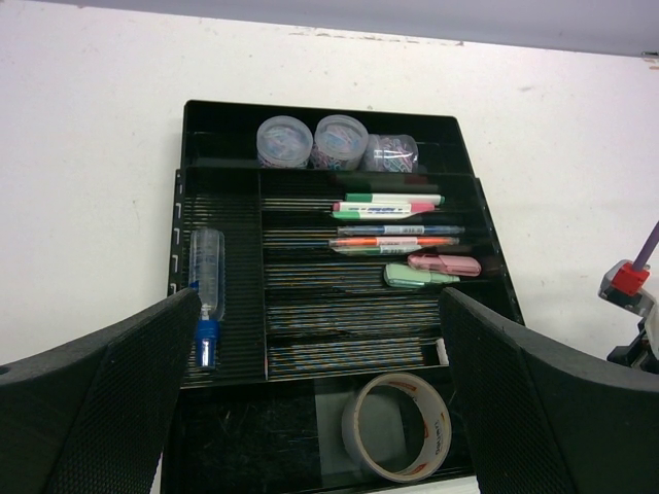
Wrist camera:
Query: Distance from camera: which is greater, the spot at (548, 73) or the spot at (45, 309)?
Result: the spot at (548, 73)
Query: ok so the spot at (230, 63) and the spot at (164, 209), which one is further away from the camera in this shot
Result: the spot at (230, 63)
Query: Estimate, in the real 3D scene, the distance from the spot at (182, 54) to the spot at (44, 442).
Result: 0.560 m
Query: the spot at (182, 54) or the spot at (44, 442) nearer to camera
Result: the spot at (44, 442)
